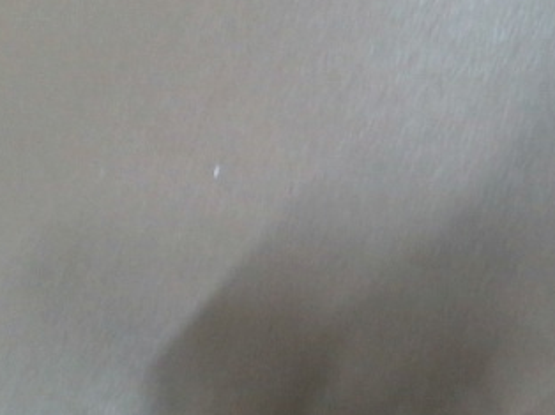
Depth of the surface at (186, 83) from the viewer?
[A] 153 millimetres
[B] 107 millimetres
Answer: A
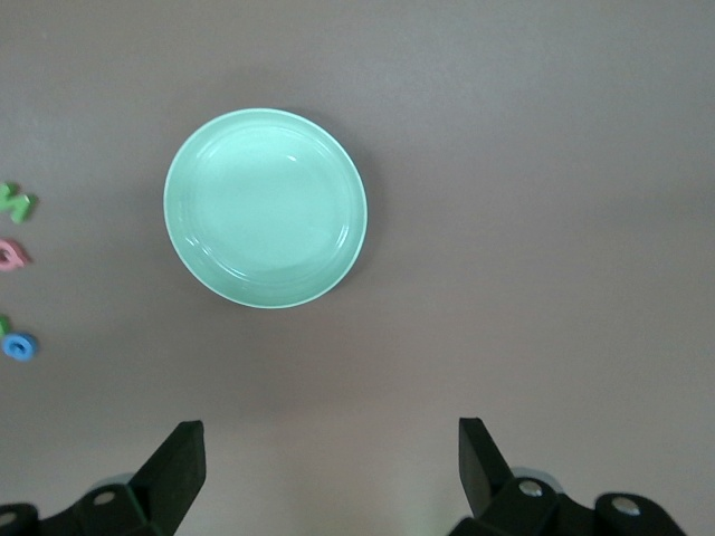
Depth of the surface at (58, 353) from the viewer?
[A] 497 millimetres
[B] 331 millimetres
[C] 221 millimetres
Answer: A
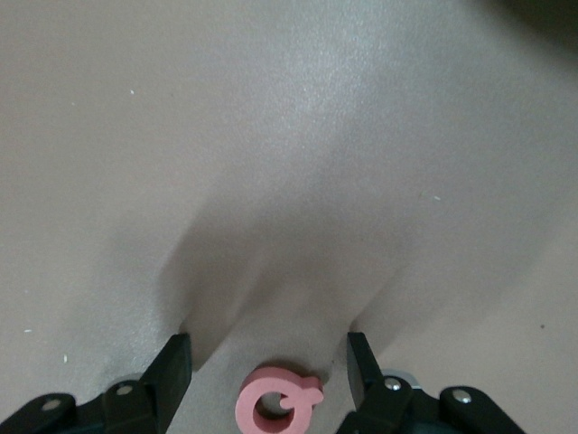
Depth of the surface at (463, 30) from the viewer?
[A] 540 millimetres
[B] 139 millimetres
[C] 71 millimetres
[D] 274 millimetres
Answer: B
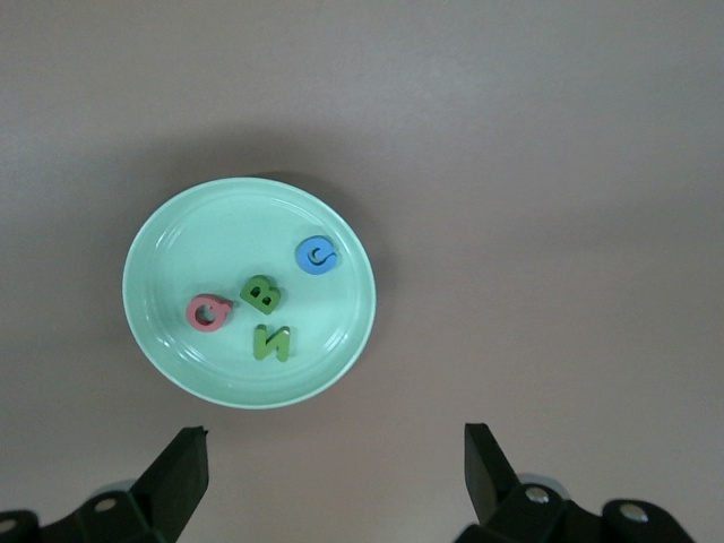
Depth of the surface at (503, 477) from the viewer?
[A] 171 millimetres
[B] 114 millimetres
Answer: B
